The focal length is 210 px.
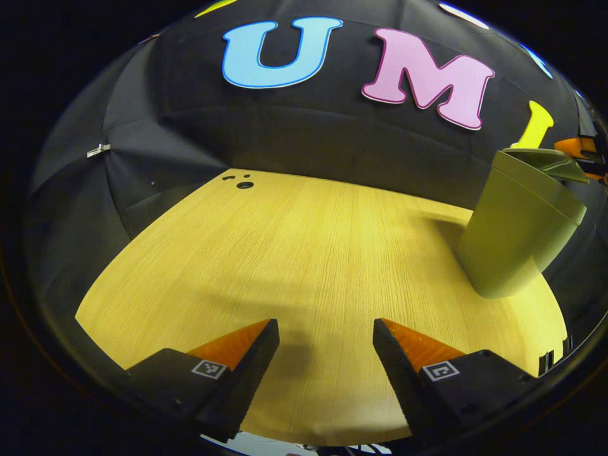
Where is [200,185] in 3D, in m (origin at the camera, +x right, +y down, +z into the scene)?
(-0.390, -0.180, 0.677)

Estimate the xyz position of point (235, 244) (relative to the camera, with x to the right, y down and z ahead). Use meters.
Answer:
(-0.130, 0.035, 0.370)

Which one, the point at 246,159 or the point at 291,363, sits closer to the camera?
the point at 291,363

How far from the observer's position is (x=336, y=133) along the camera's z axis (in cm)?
52.1

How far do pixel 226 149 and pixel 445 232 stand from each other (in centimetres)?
75.1

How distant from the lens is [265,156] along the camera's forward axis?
2.058ft

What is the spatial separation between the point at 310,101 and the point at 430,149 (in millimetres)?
376

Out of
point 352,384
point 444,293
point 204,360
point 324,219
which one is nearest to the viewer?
point 204,360

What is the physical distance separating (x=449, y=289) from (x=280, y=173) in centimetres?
64.6

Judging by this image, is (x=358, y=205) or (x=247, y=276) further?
(x=358, y=205)

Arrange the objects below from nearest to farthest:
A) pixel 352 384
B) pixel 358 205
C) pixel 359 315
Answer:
1. pixel 352 384
2. pixel 359 315
3. pixel 358 205

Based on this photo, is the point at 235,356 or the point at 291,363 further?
the point at 291,363

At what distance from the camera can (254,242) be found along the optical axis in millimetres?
381

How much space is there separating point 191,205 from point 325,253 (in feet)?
1.26

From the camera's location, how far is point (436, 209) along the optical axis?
0.58 m

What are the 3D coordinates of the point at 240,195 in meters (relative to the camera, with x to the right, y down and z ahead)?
(-0.181, -0.105, 0.550)

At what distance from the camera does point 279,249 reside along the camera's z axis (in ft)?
1.21

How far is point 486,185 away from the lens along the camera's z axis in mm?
284

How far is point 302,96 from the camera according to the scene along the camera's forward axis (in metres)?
0.45

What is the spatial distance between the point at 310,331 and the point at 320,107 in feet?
1.91

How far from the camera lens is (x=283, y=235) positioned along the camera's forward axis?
40.5 centimetres

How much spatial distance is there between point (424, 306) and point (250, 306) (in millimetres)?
269

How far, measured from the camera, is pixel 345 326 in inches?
9.44
